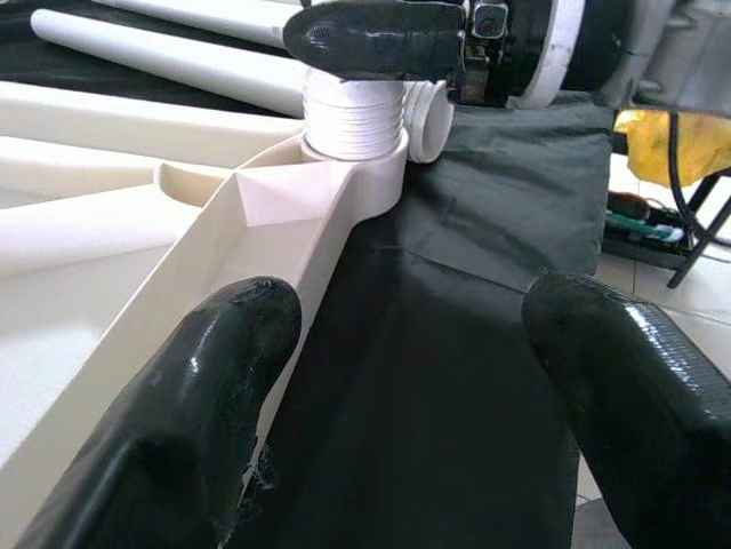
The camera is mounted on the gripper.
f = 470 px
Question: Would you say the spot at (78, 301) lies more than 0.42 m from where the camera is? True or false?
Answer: False.

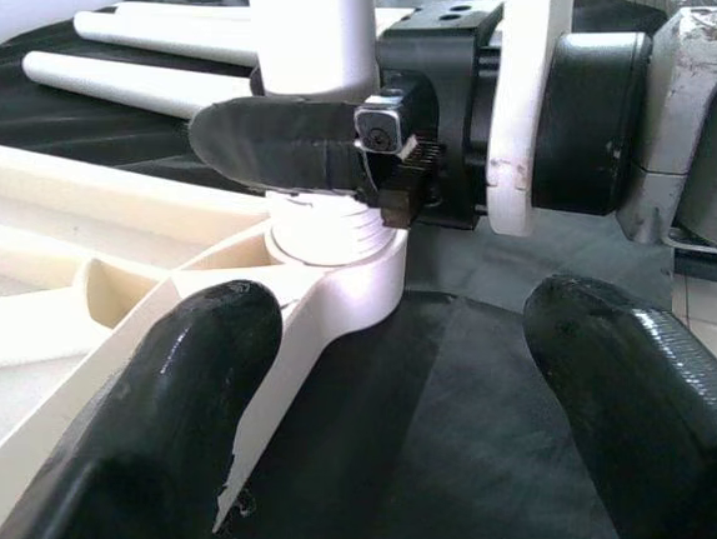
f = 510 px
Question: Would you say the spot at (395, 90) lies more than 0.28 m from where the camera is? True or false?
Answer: False.

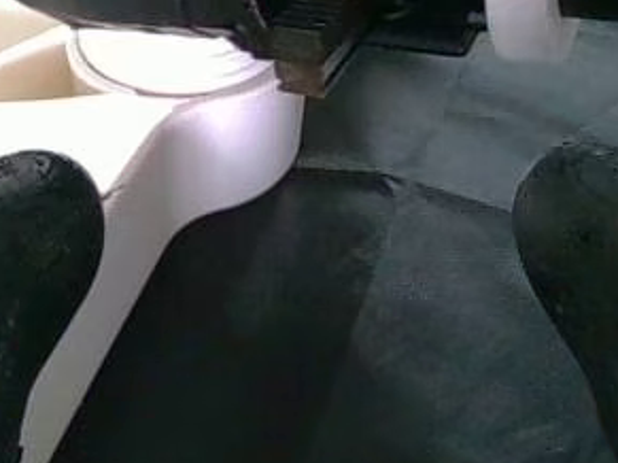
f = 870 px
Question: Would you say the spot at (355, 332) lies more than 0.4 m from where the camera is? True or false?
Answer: False.

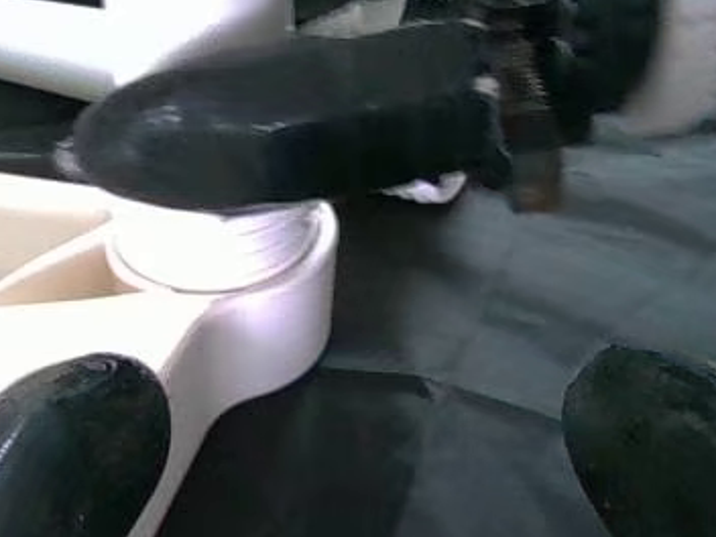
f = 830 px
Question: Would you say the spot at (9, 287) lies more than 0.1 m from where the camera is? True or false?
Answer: True.

